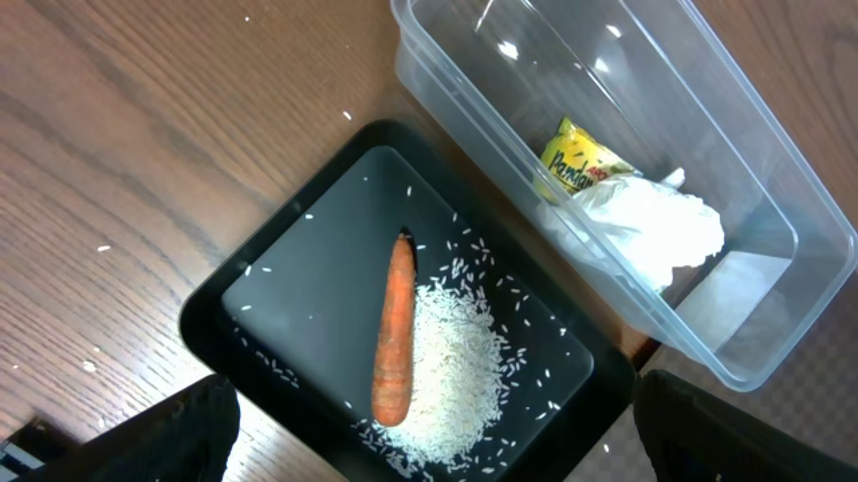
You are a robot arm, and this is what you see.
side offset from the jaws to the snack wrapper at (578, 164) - right 11 cm
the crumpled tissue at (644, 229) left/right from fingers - right 15 cm
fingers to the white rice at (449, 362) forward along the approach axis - 18 cm
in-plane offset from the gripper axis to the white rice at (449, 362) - right 1 cm; down 15 cm
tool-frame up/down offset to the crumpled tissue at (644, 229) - down 5 cm
